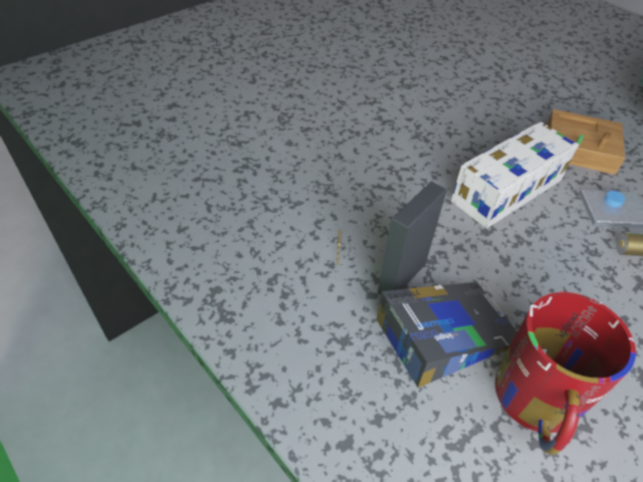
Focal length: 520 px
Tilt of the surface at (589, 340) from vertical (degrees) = 1
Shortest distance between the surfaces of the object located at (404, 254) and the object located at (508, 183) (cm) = 10
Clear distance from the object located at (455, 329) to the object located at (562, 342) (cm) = 1
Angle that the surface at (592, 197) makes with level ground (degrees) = 1
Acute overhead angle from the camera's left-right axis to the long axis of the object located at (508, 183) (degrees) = 37
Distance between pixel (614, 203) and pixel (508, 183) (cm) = 16
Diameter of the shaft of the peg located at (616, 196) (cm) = 2
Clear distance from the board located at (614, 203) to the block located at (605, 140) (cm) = 4
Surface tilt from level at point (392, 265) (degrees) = 90
